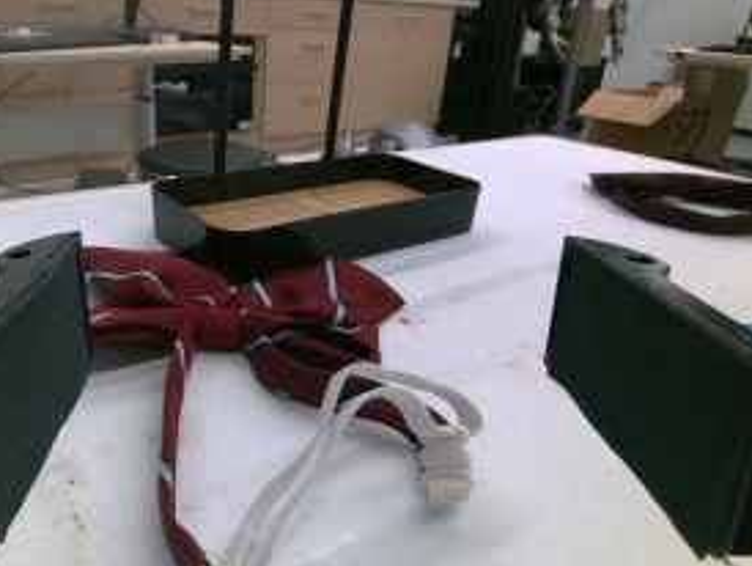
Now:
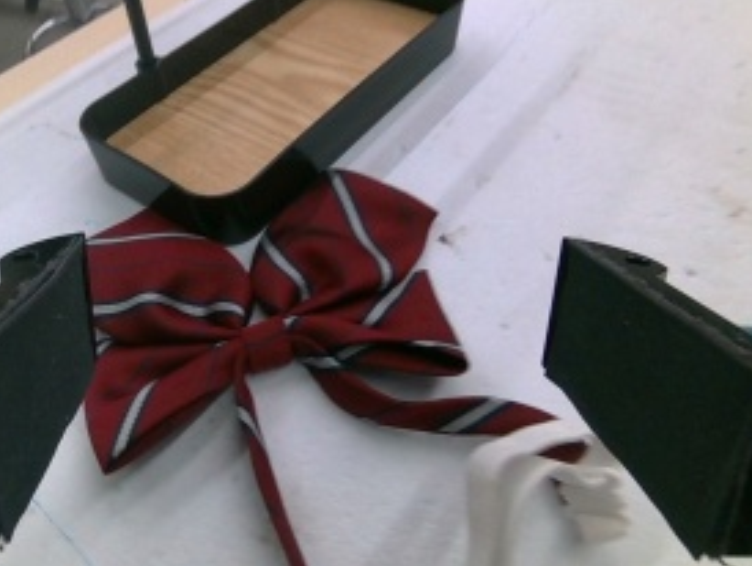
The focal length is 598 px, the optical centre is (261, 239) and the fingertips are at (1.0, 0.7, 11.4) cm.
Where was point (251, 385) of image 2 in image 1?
[198, 355]
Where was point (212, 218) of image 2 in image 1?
[220, 262]
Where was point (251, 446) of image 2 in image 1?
[169, 370]
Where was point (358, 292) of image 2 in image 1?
[310, 313]
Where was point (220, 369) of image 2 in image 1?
[176, 318]
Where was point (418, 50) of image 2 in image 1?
[428, 214]
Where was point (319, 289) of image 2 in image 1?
[280, 304]
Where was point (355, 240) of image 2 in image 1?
[325, 291]
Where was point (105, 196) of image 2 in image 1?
[148, 242]
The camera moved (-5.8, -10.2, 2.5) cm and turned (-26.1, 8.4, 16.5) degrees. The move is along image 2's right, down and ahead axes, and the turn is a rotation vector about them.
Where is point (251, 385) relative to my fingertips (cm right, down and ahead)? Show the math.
In image 1: (198, 355)
Lens distortion: small
Corrected for the turn = (198, 355) rotated by (26.1, -8.4, -16.5) degrees = (103, 108)
Disparity in y = 108 - 385 = -277 px
Pixels from centre = 108 - 239 = -131 px
Depth = (focal length · move down - pixels from centre · move ahead) / disparity = (598 · (-10.2) - (-131) · 2.5) / (-277) = (-6099.6 - (-327.5)) / (-277) = -5772.1 / (-277) = 20.8 cm
Right of the camera = (x - centre x) · depth / focal length = (251 - 261) · 20.8 / 598 = -0.3 cm
Down from the camera = (y - centre y) · depth / focal length = (385 - 239) · 20.8 / 598 = 5.1 cm
From the fingertips = (right, down, depth) - fingertips = (-0.3, 5.1, 20.8) - (1.0, 0.7, 11.4) = (-1.3, 4.4, 9.4) cm
Between the fingers? no
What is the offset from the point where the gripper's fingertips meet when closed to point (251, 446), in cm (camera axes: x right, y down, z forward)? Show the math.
In image 1: (169, 370)
Lens distortion: small
Corrected for the turn = (169, 370) rotated by (26.1, -8.4, -16.5) degrees = (79, 131)
Disparity in y = 131 - 446 = -315 px
Pixels from centre = 131 - 239 = -108 px
Depth = (focal length · move down - pixels from centre · move ahead) / disparity = (598 · (-10.2) - (-108) · 2.5) / (-315) = (-6099.6 - (-270)) / (-315) = -5829.6 / (-315) = 18.5 cm
Right of the camera = (x - centre x) · depth / focal length = (251 - 261) · 18.5 / 598 = -0.3 cm
Down from the camera = (y - centre y) · depth / focal length = (446 - 239) · 18.5 / 598 = 6.4 cm
From the fingertips = (right, down, depth) - fingertips = (-0.3, 6.4, 18.5) - (1.0, 0.7, 11.4) = (-1.3, 5.7, 7.1) cm
Between the fingers? no
